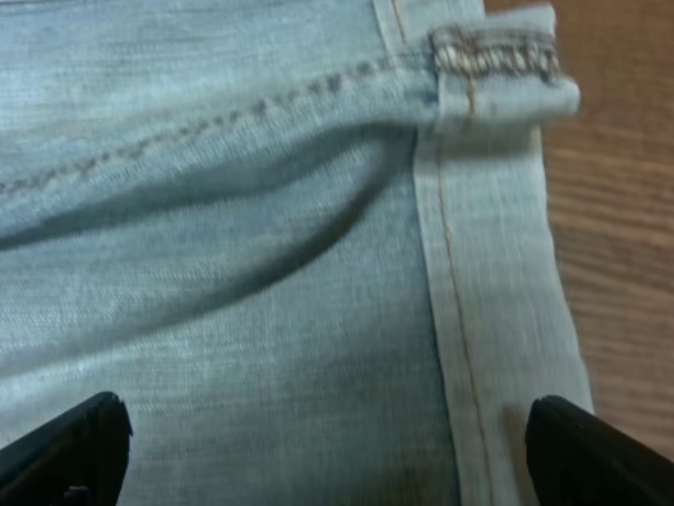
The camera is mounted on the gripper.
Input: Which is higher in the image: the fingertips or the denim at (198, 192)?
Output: The denim at (198, 192).
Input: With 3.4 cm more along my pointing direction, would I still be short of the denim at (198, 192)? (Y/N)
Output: Y.
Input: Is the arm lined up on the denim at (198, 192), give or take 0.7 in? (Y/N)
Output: N.
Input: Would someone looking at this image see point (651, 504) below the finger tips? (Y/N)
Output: Y.
